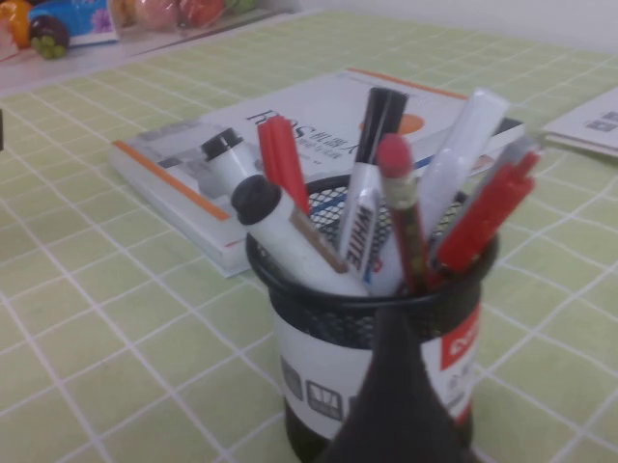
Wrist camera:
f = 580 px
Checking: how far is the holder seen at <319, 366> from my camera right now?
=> It's about 8.1 inches away.
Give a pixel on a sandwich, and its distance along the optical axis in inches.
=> I'd need a view that shows the sandwich, and this one doesn't.
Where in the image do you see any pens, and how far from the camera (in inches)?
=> <372, 193>, 9.3 inches
